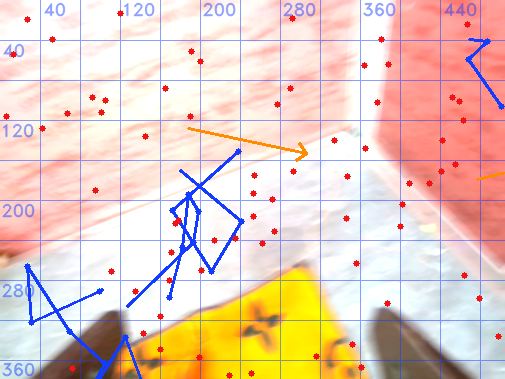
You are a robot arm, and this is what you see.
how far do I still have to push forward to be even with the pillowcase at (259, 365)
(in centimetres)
11.4
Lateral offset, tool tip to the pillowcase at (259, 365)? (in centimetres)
1.5 right
